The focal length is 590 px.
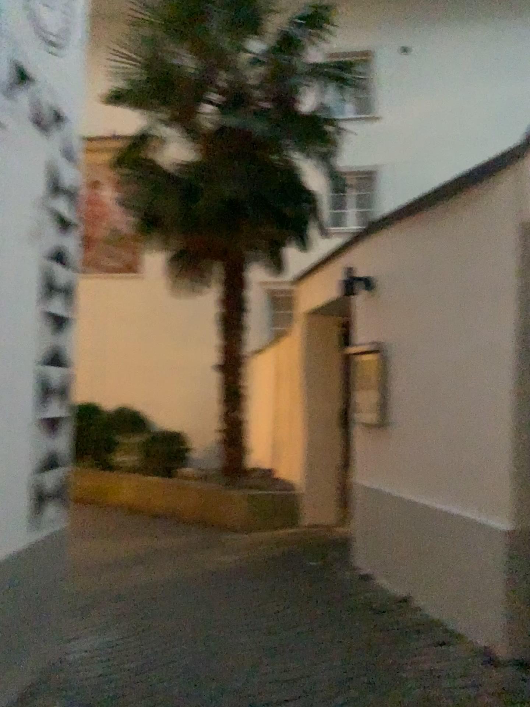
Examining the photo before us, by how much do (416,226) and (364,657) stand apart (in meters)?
2.51

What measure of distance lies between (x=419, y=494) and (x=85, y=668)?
204 cm

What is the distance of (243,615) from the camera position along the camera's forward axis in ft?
11.4

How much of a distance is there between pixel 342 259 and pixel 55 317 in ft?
8.03

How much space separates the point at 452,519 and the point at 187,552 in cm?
257

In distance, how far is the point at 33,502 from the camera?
2.75m

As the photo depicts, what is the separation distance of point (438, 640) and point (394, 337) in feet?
5.98

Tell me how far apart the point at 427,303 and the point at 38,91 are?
2415 mm

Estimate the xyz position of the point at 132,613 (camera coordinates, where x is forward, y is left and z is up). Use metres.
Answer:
(3.53, 0.79, -1.60)

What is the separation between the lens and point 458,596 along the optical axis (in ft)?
10.0

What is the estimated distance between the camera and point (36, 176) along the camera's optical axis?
107 inches

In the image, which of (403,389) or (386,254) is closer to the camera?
(403,389)

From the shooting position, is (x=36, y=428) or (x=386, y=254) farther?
(x=386, y=254)

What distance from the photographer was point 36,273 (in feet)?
9.04

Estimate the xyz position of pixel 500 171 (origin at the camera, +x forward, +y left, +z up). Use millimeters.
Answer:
(3047, -1216, 900)

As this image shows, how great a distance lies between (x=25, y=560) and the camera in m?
2.76

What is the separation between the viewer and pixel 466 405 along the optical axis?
3.17 meters

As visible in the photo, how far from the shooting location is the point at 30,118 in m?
2.65

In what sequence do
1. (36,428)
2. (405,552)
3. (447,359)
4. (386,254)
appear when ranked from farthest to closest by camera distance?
(386,254)
(405,552)
(447,359)
(36,428)

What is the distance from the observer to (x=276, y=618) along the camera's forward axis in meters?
3.41

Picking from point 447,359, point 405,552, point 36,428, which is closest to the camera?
point 36,428

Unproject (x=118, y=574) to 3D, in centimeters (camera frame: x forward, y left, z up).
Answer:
(434, 107, -168)

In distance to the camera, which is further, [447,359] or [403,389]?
[403,389]
